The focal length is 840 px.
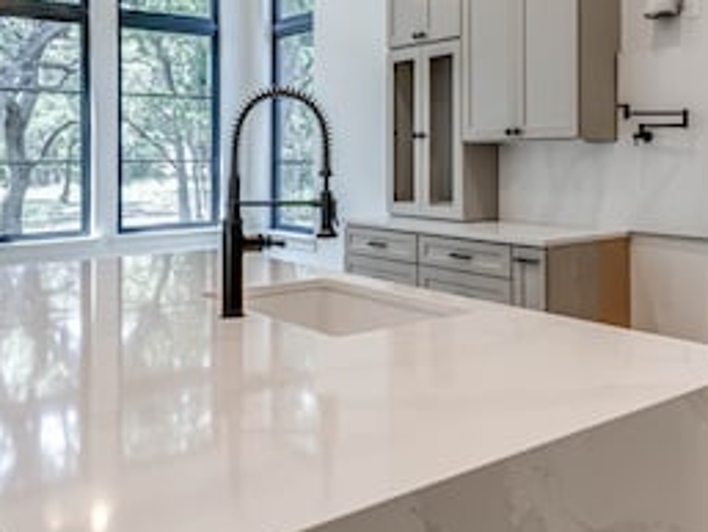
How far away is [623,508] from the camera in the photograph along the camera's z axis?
116 centimetres

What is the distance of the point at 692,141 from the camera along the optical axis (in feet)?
10.7

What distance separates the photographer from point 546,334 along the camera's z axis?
1600mm

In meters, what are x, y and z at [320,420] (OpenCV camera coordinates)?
(-0.03, 0.20, 1.18)

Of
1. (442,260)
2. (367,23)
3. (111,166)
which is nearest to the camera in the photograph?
(442,260)

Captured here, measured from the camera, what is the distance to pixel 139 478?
3.37 feet

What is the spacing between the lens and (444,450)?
104cm

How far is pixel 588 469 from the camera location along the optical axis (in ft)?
3.62

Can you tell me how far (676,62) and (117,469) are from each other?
297cm

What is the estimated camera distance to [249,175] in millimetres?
6641

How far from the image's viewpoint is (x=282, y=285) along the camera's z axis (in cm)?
227

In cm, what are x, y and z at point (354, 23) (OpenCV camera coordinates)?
(1, -158, 543)

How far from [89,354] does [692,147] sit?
8.41ft

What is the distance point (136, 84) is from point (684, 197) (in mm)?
4417

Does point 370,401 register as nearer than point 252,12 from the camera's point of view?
Yes

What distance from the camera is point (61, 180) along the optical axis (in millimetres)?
6330

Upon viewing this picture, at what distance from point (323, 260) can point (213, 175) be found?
62.8 inches

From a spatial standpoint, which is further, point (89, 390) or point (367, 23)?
point (367, 23)

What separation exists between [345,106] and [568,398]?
4.52 m

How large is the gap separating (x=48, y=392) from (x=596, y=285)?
8.53ft

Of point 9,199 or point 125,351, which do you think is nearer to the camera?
point 125,351

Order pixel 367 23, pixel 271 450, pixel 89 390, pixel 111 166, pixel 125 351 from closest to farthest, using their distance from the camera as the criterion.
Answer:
pixel 271 450 < pixel 89 390 < pixel 125 351 < pixel 367 23 < pixel 111 166

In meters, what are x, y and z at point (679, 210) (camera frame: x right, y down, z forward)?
(1.37, -0.22, 3.36)
